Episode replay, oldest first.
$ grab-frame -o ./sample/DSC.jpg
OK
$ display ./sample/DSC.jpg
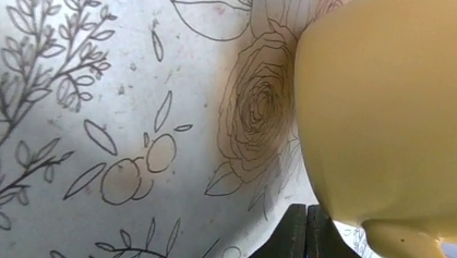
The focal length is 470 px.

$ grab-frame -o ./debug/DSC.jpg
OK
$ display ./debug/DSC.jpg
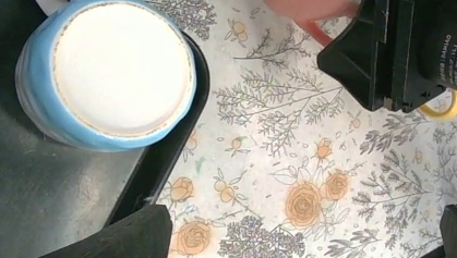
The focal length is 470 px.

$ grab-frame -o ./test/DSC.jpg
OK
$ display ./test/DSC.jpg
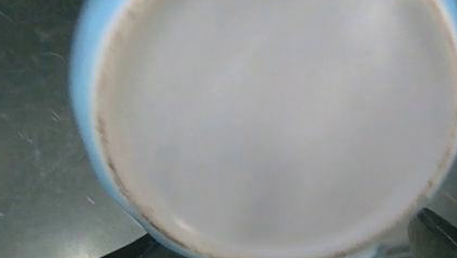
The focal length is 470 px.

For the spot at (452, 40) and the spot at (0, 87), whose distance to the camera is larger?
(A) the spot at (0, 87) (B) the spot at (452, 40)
(A) the spot at (0, 87)
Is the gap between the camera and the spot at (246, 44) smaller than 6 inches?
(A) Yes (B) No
(A) Yes
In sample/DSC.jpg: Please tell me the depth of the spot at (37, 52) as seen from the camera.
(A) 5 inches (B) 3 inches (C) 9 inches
(B) 3 inches
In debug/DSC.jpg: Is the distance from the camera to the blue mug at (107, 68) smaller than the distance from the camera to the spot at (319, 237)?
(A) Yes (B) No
(A) Yes
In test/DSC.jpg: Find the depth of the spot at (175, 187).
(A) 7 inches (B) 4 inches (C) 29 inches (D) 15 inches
(B) 4 inches
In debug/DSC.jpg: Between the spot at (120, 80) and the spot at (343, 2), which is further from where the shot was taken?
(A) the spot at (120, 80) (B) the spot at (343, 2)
(B) the spot at (343, 2)
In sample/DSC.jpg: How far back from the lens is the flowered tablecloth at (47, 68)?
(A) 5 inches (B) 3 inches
(B) 3 inches
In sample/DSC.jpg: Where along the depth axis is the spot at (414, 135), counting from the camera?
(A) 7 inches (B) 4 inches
(B) 4 inches
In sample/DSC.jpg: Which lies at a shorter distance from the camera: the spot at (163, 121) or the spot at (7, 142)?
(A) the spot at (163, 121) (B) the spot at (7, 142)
(B) the spot at (7, 142)
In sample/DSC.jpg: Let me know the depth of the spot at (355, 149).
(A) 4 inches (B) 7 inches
(A) 4 inches
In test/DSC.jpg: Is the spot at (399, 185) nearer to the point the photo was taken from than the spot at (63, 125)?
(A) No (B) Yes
(B) Yes
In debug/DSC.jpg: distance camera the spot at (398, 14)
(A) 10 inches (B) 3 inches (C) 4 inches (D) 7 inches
(A) 10 inches
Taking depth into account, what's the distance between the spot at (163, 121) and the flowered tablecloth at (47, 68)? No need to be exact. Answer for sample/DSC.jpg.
1 inch
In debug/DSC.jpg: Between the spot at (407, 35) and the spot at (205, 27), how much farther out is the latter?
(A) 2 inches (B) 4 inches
(B) 4 inches
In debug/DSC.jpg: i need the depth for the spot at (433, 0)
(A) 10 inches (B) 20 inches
(A) 10 inches
